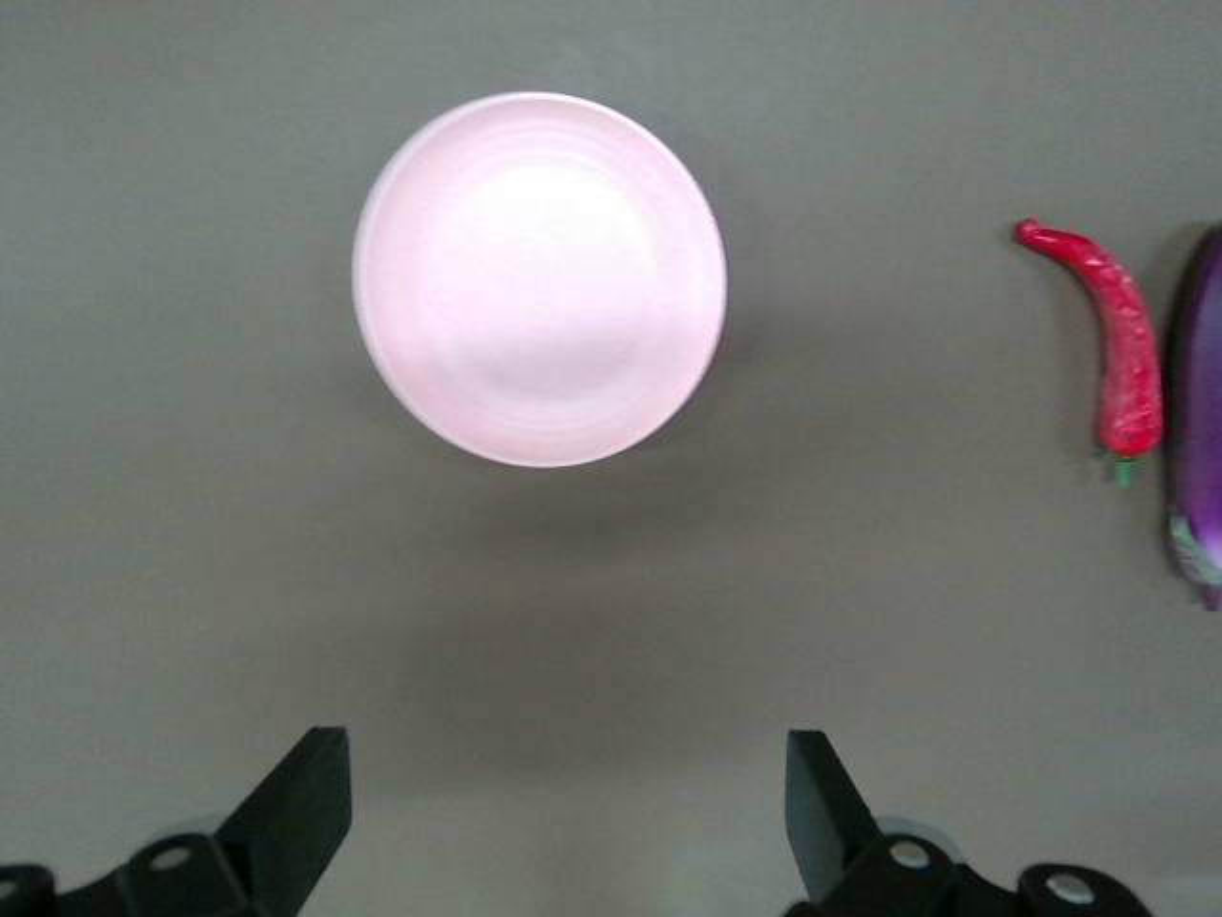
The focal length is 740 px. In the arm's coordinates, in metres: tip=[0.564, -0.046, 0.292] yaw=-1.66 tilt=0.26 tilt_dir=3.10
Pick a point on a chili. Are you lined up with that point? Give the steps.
Chili: at (1112, 342)
Going straight down, the gripper lands at: (591, 409)
Gap right in the image ≈ 0.306 m
Gap up in the image ≈ 0.032 m
Image right, in the arm's axes = (cos(yaw), sin(yaw)) = (cos(-1.66), sin(-1.66)) = (-0.089, -0.996)
Image up, in the arm's axes = (-sin(yaw), cos(yaw)) = (0.996, -0.089)
Move = gap right * image right + gap up * image up = 0.306 * (-0.089, -0.996) + 0.032 * (0.996, -0.089) = (0.005, -0.308) m
New position = tip + move = (0.564, -0.046) + (0.005, -0.308) = (0.569, -0.354) m
Distance to move = sqrt(0.005^2 + (-0.308)^2) = 0.308 m
Lined up (within 0.02 m)? 0.308 >= 0.02, so no
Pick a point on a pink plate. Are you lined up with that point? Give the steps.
Pink plate: at (539, 281)
Going straight down, the gripper lands at: (591, 409)
Gap right in the image ≈ -0.027 m
Gap up in the image ≈ 0.072 m
Image right, in the arm's axes = (cos(yaw), sin(yaw)) = (cos(-1.66), sin(-1.66)) = (-0.089, -0.996)
Image up, in the arm's axes = (-sin(yaw), cos(yaw)) = (0.996, -0.089)
Move = gap right * image right + gap up * image up = -0.027 * (-0.089, -0.996) + 0.072 * (0.996, -0.089) = (0.074, 0.020) m
New position = tip + move = (0.564, -0.046) + (0.074, 0.020) = (0.638, -0.026) m
Distance to move = sqrt(0.074^2 + 0.020^2) = 0.077 m
Lined up (within 0.02 m)? 0.077 >= 0.02, so no
